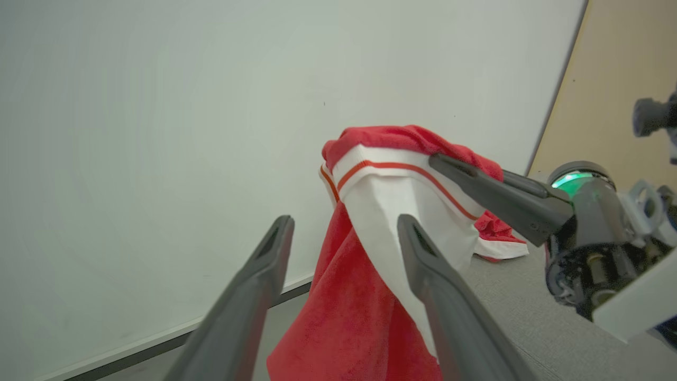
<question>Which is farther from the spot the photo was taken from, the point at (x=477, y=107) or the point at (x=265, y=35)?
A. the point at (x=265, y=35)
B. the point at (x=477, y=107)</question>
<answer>B. the point at (x=477, y=107)</answer>
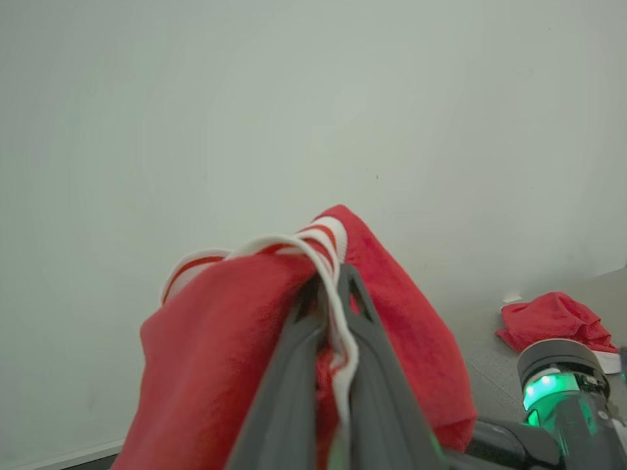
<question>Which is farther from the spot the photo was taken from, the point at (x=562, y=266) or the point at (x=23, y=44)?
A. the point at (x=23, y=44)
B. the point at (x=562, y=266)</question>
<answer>B. the point at (x=562, y=266)</answer>
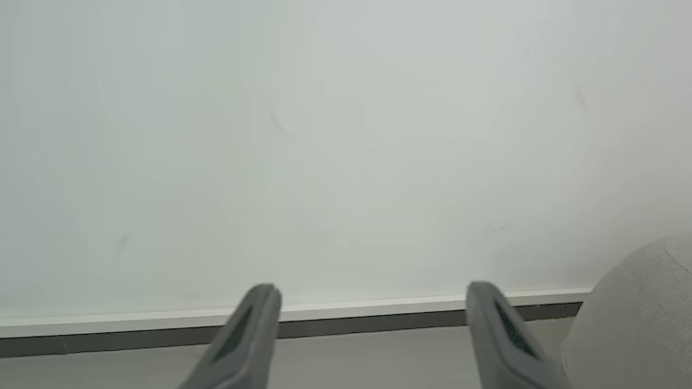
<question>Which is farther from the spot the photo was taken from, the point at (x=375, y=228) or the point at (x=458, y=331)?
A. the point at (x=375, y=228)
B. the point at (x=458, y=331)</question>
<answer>B. the point at (x=458, y=331)</answer>
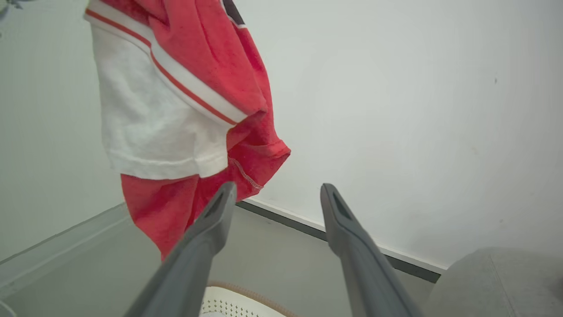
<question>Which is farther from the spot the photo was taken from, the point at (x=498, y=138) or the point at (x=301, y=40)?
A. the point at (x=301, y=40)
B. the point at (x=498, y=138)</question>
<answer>A. the point at (x=301, y=40)</answer>
